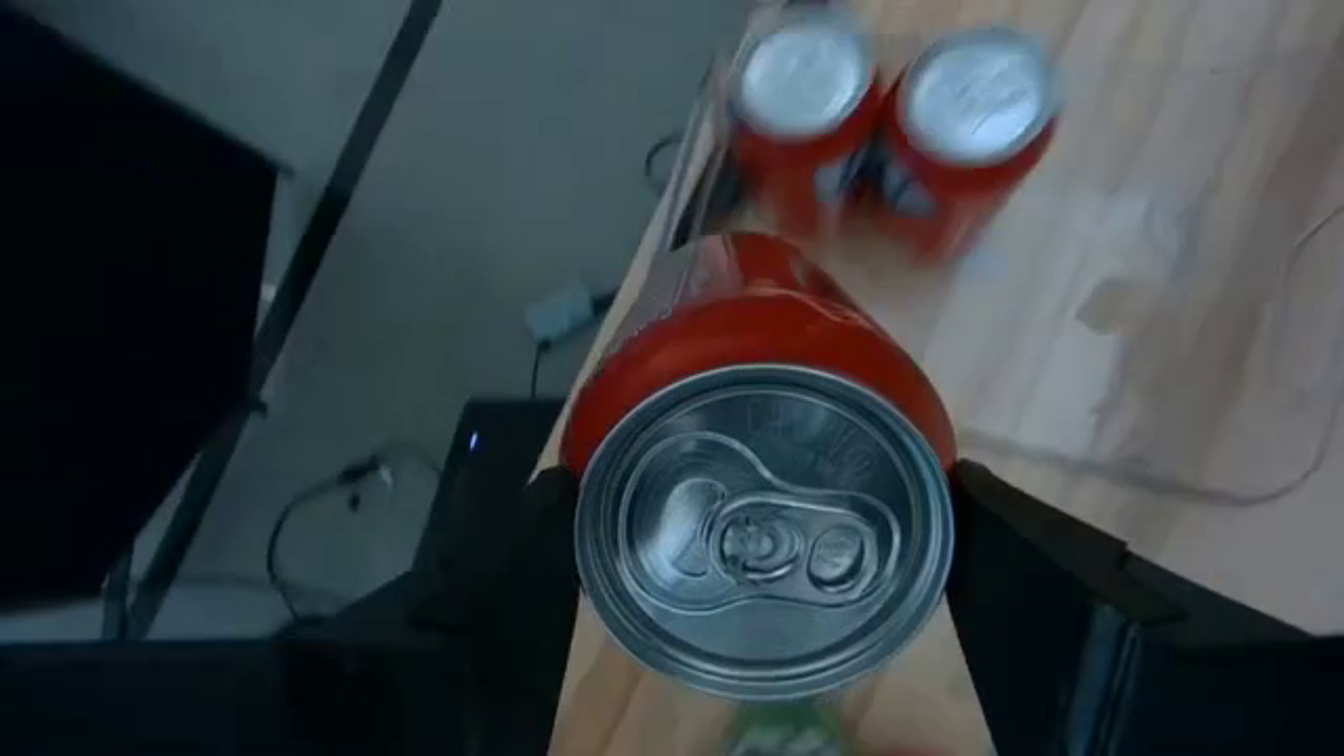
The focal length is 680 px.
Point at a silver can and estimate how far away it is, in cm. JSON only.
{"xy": [763, 526], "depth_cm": 9.3}
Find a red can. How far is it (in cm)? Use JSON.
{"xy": [973, 97], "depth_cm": 24.7}
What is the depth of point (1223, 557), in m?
0.321
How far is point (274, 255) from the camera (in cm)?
150.5
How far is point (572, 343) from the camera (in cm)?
128.8
